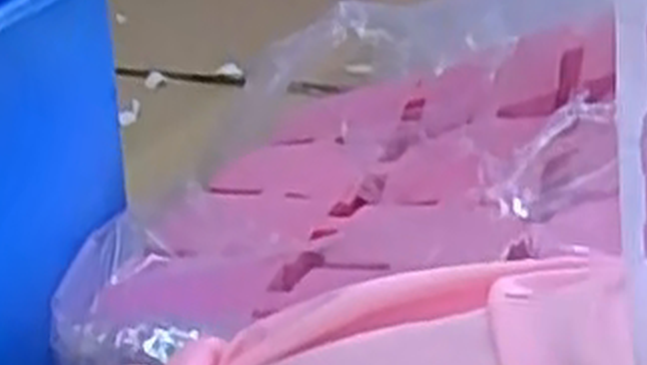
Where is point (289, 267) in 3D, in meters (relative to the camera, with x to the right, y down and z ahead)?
(-0.017, 0.042, 0.616)

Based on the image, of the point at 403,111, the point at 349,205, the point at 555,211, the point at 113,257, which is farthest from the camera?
the point at 403,111

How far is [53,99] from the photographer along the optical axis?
606 millimetres

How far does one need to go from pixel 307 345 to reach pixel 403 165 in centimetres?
41.2

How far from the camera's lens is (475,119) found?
2.385 ft

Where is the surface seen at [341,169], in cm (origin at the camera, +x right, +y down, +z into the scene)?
(1.0, -0.7, 72.0)

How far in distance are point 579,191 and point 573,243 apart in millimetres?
24

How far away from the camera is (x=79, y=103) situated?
2.061ft

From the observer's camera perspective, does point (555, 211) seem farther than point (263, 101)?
No

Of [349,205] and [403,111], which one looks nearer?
[349,205]

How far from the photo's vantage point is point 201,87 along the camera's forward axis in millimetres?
1122

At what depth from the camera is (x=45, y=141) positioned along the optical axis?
1.993ft

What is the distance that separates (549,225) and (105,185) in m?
0.268

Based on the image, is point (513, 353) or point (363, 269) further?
point (363, 269)

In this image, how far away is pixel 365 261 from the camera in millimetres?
612

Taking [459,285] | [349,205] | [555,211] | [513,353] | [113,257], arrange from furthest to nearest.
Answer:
1. [349,205]
2. [113,257]
3. [555,211]
4. [459,285]
5. [513,353]

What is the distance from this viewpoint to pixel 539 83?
2.326 ft

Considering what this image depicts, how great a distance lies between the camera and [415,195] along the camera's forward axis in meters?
0.686

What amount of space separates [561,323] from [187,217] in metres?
0.433

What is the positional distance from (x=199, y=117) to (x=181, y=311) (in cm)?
58.5

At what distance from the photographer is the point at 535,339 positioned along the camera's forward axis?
0.870 feet

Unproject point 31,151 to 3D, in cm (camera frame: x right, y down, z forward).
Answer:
(-14.3, -1.5, 59.7)

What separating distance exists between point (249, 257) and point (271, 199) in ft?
0.281
